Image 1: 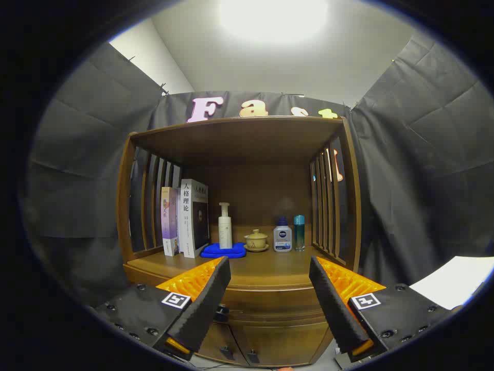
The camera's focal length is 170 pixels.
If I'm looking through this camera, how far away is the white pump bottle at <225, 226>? approximately 54 cm
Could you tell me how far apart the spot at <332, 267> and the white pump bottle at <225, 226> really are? approximately 46 cm
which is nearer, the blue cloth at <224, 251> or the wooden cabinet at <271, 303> the wooden cabinet
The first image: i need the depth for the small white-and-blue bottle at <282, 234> approximately 51 cm
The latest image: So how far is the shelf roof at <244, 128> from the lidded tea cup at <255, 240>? approximately 38 cm
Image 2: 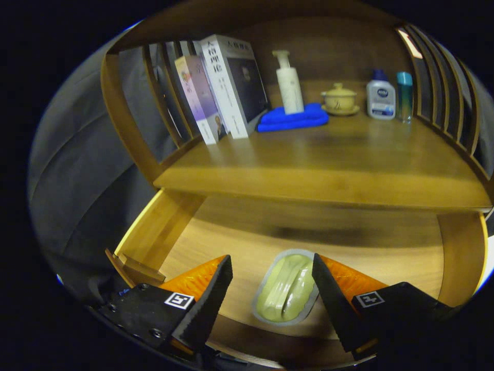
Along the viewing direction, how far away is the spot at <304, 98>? approximately 37 cm
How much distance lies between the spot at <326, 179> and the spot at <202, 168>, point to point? approximately 19 cm
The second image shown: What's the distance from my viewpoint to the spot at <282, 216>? approximately 27 cm
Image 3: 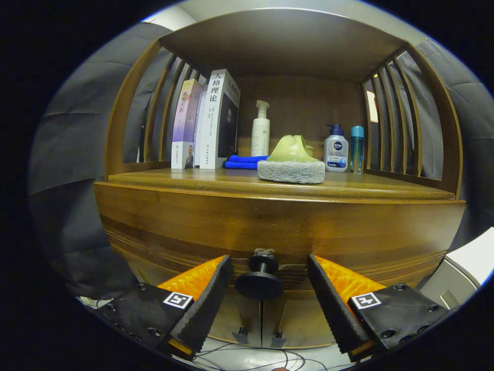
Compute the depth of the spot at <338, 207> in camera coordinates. approximately 13 cm
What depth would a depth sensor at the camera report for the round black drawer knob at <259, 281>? approximately 11 cm
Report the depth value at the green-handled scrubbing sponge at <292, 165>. approximately 15 cm
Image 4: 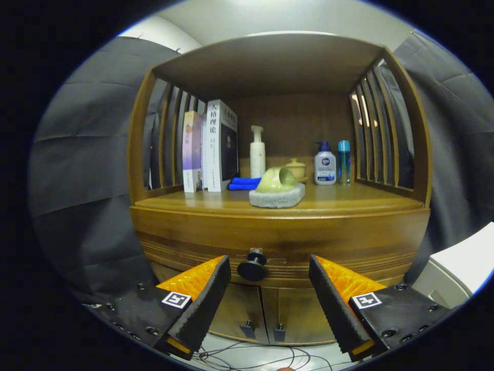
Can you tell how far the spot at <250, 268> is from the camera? approximately 19 cm
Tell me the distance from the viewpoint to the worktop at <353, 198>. approximately 25 cm
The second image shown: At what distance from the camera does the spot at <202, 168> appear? approximately 26 cm
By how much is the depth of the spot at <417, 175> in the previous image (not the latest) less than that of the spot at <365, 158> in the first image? 88 cm
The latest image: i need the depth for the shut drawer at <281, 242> approximately 21 cm
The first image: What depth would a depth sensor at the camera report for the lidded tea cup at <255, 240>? approximately 52 cm
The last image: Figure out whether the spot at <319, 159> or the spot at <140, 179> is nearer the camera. the spot at <140, 179>
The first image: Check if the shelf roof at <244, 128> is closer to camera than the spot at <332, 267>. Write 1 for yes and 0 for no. 0
